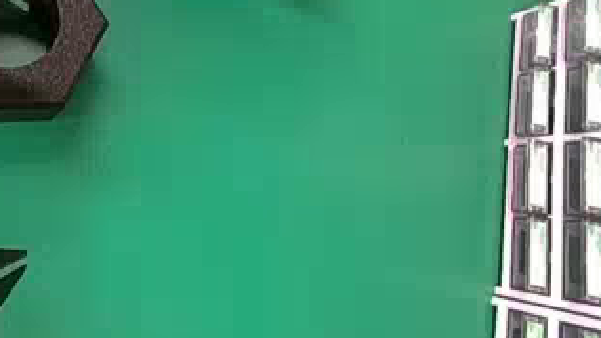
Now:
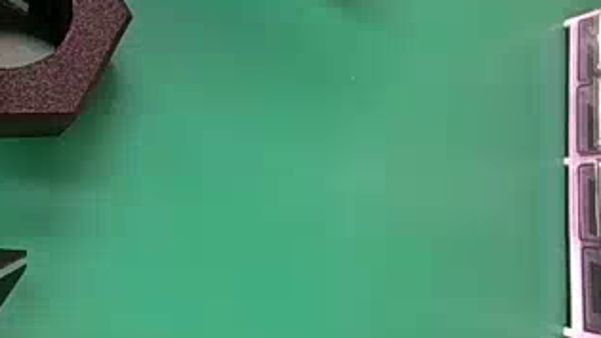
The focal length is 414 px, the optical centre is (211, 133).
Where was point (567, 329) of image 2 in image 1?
[498, 288]
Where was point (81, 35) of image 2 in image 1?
[67, 40]
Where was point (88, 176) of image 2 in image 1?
[77, 155]
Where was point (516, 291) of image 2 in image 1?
[454, 255]
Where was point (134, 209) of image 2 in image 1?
[116, 182]
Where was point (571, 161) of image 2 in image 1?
[510, 142]
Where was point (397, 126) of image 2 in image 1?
[349, 112]
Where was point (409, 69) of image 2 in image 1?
[361, 61]
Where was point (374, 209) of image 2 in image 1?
[326, 183]
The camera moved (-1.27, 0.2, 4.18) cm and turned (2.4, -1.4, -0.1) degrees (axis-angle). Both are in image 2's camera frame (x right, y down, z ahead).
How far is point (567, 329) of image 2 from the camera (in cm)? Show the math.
Match in image 1: (498, 288)
Lens distortion: small
Corrected for the turn = (498, 288) rotated by (-2.4, 1.4, 0.1) degrees = (518, 312)
Parallax in x = 518 - 567 = -49 px
Pixels from centre = 518 - 211 = 307 px
Depth = (focal length · move right - pixels from centre · move ahead) / parallax = (414 · (-1.27) - 307 · 4.18) / (-49) = (-525.78 - 1283.26) / (-49) = -1809.04 / (-49) = 36.9 cm
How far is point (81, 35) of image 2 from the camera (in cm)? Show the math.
Match in image 1: (67, 40)
Lens distortion: small
Corrected for the turn = (67, 40) rotated by (-2.4, 1.4, 0.1) degrees = (80, 58)
Parallax in y = 58 - 35 = 23 px
Pixels from centre = 58 - 133 = -75 px
Depth = (focal length · move down - pixels from centre · move ahead) / parallax = (414 · 0.2 - (-75) · 4.18) / 23 = (82.8 - (-313.5)) / 23 = 396.3 / 23 = 17.2 cm
